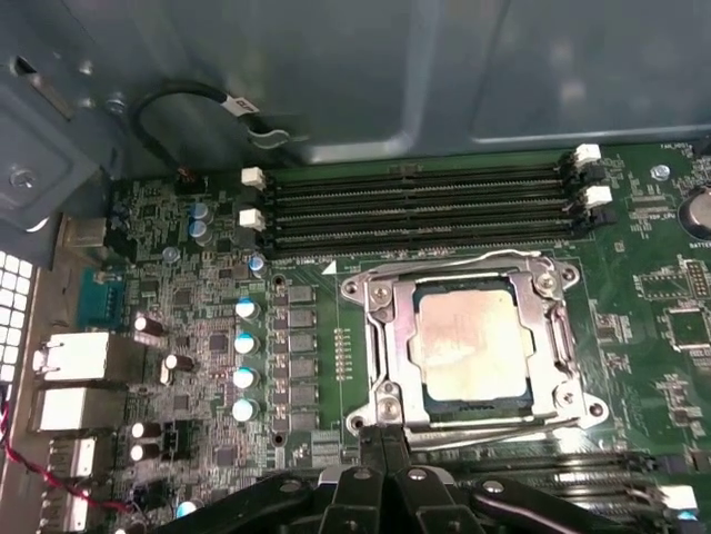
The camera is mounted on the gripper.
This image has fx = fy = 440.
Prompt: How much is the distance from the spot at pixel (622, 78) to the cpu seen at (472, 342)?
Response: The distance is about 11.7 cm.

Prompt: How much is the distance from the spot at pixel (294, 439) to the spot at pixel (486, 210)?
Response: The distance is about 12.7 cm.

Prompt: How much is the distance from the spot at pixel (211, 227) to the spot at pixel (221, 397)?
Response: The distance is about 7.7 cm.

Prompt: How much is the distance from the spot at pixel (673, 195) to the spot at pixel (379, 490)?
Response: The distance is about 19.1 cm.

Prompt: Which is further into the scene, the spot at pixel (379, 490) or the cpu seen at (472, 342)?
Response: Farther: the cpu seen at (472, 342)

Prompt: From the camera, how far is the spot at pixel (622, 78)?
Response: Its depth is about 16.8 cm.

